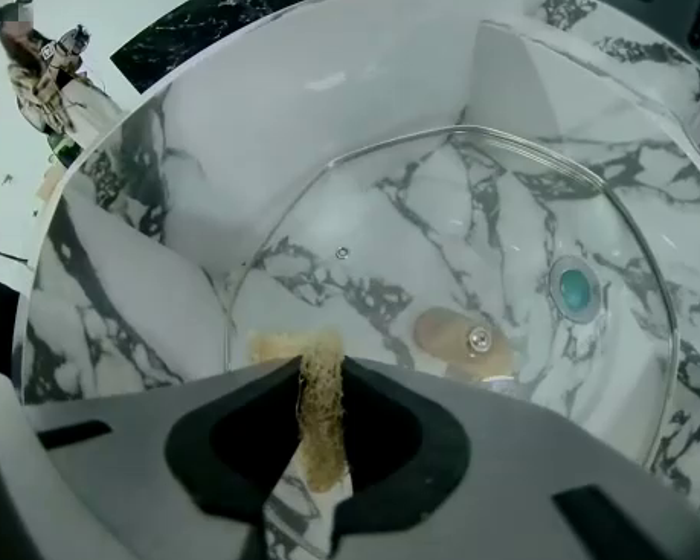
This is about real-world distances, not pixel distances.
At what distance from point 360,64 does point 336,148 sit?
0.06 meters

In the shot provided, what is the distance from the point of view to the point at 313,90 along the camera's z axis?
11.1cm

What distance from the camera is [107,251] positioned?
0.09 m

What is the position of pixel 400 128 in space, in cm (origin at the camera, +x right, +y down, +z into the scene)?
(4.8, -13.1, 17.7)

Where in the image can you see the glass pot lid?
(473, 232)

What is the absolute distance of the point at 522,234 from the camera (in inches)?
7.34

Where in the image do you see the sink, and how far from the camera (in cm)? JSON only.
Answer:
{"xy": [212, 171], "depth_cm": 12.0}

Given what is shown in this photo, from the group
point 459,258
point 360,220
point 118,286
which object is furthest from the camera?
point 360,220

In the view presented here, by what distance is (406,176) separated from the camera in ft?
0.72

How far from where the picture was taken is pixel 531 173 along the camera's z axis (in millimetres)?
183

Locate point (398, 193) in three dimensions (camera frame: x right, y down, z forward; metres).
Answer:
(0.050, -0.085, 0.217)

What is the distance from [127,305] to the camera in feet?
0.30

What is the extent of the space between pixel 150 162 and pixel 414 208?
211mm

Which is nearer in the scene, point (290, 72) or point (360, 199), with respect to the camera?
point (290, 72)

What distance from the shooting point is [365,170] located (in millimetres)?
203

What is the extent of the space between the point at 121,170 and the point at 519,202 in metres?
0.32

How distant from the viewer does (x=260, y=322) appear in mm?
195

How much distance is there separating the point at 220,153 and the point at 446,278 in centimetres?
19.0

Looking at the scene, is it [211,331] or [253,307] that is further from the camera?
[253,307]
